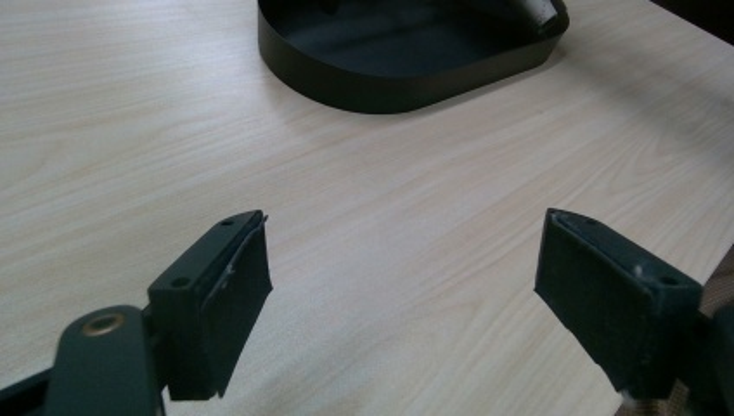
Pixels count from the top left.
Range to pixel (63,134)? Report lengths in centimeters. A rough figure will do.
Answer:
The depth is 19 centimeters.
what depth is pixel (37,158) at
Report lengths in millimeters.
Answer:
Around 181 millimeters.
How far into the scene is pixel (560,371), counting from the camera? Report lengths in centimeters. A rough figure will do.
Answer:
Roughly 17 centimeters from the viewpoint.
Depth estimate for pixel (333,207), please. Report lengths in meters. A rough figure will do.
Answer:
The camera is 0.20 meters from pixel (333,207).
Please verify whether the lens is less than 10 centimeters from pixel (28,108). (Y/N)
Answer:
N
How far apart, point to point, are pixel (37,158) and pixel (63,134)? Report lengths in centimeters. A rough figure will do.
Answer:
About 2 centimeters.
